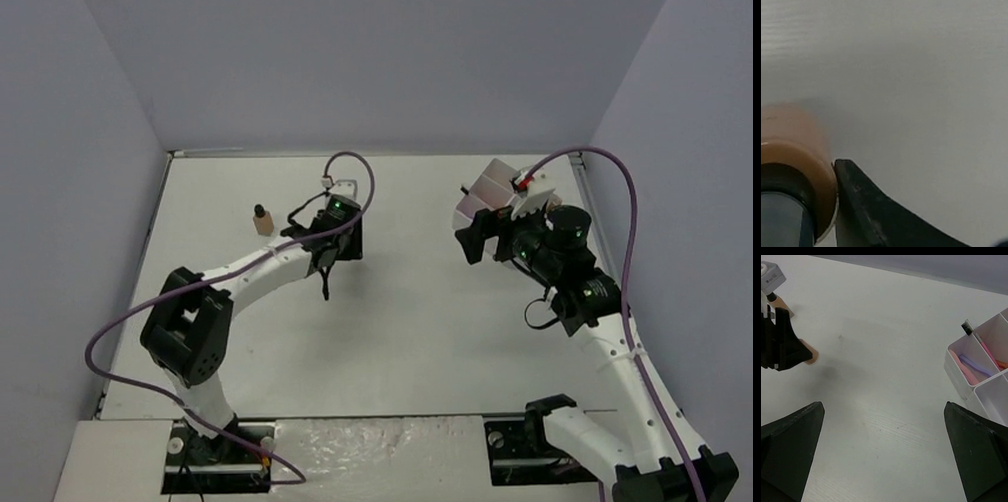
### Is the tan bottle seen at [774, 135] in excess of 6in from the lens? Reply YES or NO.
NO

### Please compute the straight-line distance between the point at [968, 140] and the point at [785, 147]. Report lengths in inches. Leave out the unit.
6.1

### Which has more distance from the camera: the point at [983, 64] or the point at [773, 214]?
point at [983, 64]

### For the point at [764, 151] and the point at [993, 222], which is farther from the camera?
point at [993, 222]

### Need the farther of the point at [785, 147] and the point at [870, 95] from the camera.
point at [870, 95]

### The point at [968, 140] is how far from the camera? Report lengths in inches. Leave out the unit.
10.1

